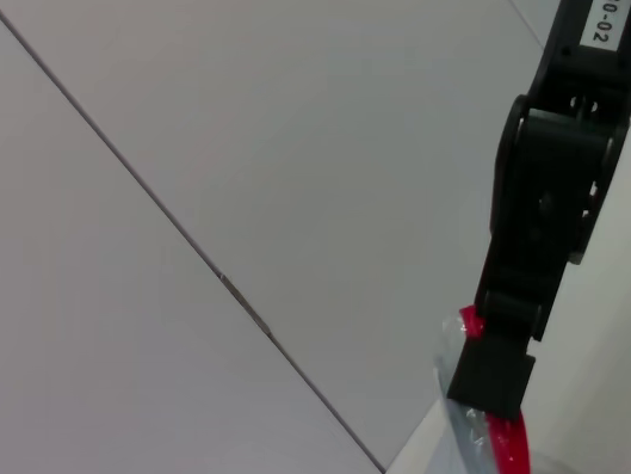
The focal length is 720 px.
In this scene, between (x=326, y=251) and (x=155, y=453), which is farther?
(x=326, y=251)

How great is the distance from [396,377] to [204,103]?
20.1 cm

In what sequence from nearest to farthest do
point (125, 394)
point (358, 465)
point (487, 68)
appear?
point (125, 394) → point (358, 465) → point (487, 68)

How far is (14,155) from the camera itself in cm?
35.5

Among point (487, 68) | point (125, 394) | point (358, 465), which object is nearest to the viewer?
point (125, 394)

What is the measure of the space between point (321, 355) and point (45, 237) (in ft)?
0.543

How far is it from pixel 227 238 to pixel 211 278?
0.084 ft

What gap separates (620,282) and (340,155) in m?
0.200

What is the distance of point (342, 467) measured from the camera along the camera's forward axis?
41.3 centimetres

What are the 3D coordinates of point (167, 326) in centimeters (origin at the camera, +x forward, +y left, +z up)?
(37.7, 7.7, -4.6)

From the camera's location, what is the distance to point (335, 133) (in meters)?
0.464

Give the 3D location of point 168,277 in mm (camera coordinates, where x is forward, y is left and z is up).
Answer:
(383, 77, -21)

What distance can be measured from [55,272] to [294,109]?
0.582ft

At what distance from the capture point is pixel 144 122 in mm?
397

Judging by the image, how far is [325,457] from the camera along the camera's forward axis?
408 mm

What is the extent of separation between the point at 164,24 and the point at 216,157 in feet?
0.262

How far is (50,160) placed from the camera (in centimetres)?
36.4

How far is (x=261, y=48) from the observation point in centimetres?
44.7

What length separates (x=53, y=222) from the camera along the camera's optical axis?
35.8 centimetres

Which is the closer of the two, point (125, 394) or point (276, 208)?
point (125, 394)

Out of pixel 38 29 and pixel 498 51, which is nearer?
pixel 38 29

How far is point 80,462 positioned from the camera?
339 millimetres

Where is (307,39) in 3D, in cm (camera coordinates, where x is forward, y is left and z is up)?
(46.8, 0.5, 12.6)
